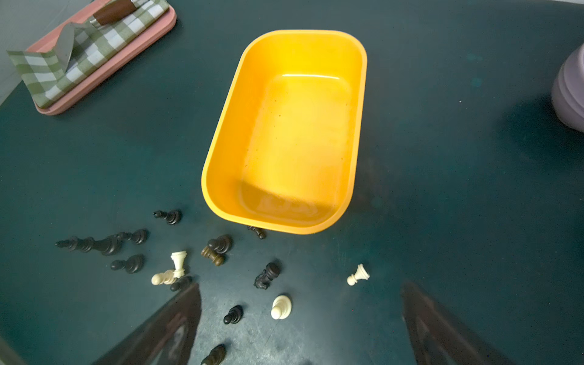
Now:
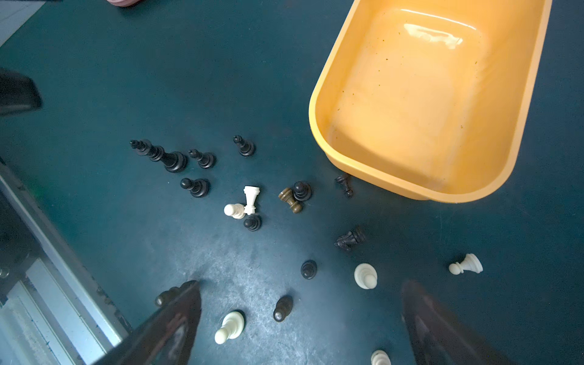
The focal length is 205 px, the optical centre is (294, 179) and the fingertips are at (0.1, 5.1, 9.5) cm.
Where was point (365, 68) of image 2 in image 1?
[263, 126]
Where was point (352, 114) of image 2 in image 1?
[258, 166]
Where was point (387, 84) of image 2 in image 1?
[282, 135]
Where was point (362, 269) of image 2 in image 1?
[277, 301]
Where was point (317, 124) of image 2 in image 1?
[209, 193]
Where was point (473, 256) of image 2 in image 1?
[361, 265]
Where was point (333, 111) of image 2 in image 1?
[240, 169]
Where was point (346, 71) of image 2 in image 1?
[245, 133]
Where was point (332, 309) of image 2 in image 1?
[260, 345]
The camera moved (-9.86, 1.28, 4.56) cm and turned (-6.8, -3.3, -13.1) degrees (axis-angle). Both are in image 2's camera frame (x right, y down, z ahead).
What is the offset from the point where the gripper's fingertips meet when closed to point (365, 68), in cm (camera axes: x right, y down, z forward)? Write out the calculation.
Match in image 1: (263, 126)
Lens distortion: small
With the camera's turn undone = (263, 126) rotated by (6.8, 3.3, 13.1) degrees = (290, 95)
Shift in x = 290 - 365 = -75 px
Pixels from centre = 290 - 294 = -4 px
Depth = (focal length × move right - pixels from centre × move ahead) / shift = (205 × (-9.86) - (-4) × 4.56) / (-75) = (-2021.3 - (-18.24)) / (-75) = -2003.06 / (-75) = 26.7 cm
Right of the camera ≈ 9.2 cm
Down from the camera ≈ -13.5 cm
Offset = (right, down, depth) - fingertips = (9.2, -13.5, 26.7) - (0.1, 5.1, 9.5) = (9.1, -18.6, 17.2) cm
Between the fingers? no
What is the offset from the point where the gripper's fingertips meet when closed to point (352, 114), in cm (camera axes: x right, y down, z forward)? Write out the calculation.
Match in image 1: (258, 166)
Lens distortion: small
With the camera's turn undone = (258, 166) rotated by (6.8, 3.3, 13.1) degrees = (276, 135)
Shift in x = 276 - 352 = -76 px
Pixels from centre = 276 - 294 = -18 px
Depth = (focal length × move right - pixels from centre × move ahead) / shift = (205 × (-9.86) - (-18) × 4.56) / (-76) = (-2021.3 - (-82.08)) / (-76) = -1939.22 / (-76) = 25.5 cm
Right of the camera ≈ 7.2 cm
Down from the camera ≈ -7.6 cm
Offset = (right, down, depth) - fingertips = (7.2, -7.6, 25.5) - (0.1, 5.1, 9.5) = (7.1, -12.7, 16.0) cm
Between the fingers? no
